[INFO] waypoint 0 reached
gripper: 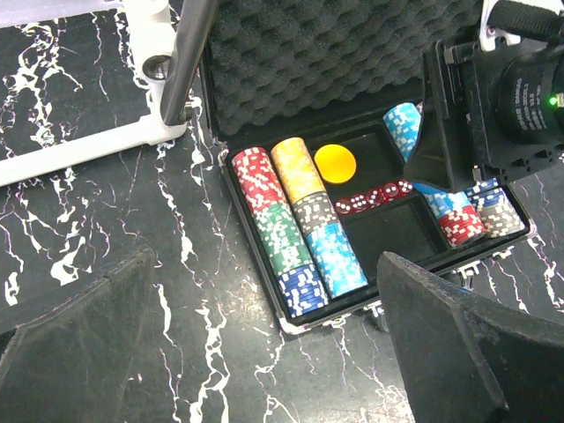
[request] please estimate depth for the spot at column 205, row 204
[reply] about 0.424 m
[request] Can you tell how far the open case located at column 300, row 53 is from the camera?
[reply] about 0.347 m
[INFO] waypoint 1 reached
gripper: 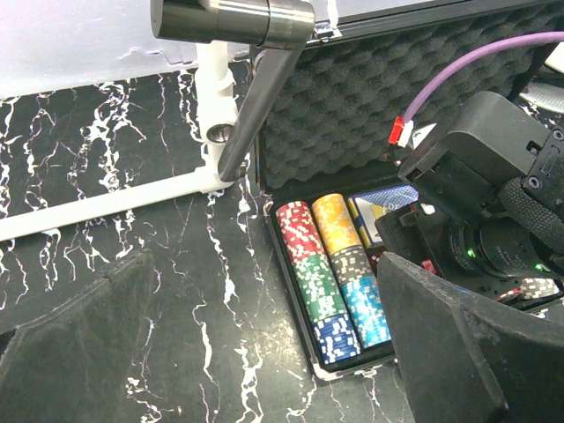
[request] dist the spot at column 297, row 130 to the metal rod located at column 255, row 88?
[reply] about 0.114 m
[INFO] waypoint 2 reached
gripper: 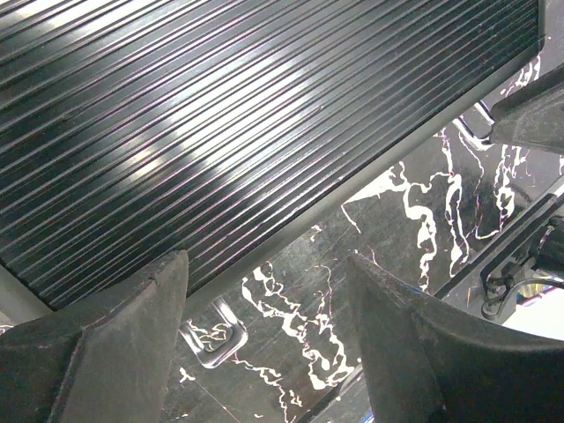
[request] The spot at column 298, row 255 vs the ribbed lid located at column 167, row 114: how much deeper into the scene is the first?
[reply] about 0.138 m
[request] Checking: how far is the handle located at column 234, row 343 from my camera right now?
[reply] about 0.264 m
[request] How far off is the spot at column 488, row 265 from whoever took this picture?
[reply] about 0.404 m
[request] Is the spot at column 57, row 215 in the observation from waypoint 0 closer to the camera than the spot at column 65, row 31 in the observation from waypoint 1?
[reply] yep
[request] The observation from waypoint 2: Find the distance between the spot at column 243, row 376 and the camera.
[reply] about 0.280 m
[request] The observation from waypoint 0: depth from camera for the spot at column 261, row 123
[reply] about 0.412 m
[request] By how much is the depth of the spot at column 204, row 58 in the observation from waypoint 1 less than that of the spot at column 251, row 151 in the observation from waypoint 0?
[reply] 0.083 m
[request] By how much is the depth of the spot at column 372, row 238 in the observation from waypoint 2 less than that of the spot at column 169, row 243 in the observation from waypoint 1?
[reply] 0.160 m
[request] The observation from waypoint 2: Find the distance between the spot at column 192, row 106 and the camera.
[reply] about 0.132 m
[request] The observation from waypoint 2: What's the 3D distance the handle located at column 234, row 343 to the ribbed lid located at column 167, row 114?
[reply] about 0.185 m
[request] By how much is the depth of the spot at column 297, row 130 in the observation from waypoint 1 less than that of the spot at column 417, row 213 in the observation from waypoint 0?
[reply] 0.057 m
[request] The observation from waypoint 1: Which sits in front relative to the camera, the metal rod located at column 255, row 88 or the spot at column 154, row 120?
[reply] the metal rod located at column 255, row 88
